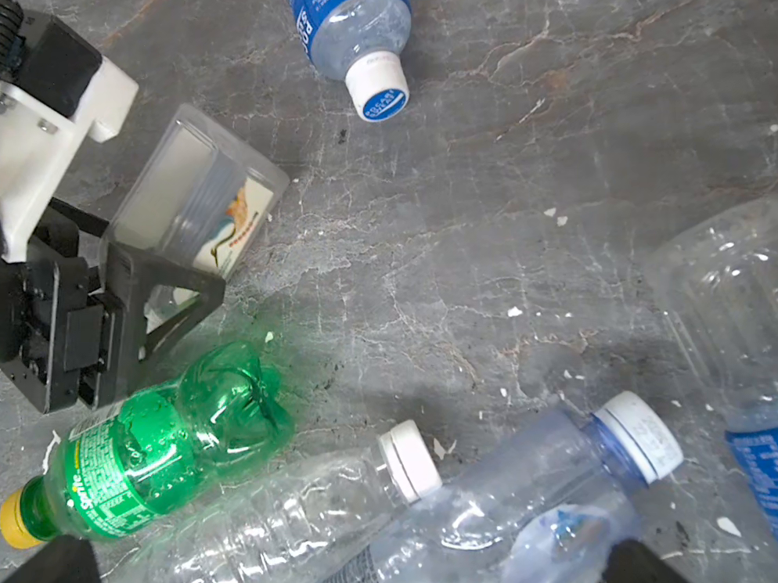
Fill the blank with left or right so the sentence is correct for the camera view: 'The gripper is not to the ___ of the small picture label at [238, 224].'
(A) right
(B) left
(B)

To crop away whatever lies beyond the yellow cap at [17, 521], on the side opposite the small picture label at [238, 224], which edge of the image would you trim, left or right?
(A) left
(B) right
(A)

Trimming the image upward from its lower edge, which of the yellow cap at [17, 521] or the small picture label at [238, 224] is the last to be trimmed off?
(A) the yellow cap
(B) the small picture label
(B)

